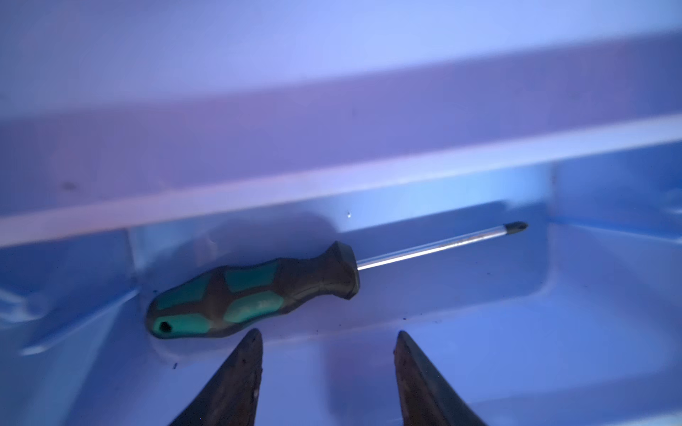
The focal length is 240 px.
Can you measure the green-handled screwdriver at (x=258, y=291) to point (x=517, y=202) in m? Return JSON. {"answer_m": 0.155}
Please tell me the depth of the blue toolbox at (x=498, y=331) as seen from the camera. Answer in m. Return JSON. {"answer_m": 0.139}
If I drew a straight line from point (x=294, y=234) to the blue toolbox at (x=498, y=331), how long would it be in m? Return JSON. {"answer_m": 0.131}
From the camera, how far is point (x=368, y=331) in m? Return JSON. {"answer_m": 0.151}
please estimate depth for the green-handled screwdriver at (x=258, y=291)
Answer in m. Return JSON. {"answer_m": 0.115}
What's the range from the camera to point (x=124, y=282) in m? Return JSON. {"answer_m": 0.132}
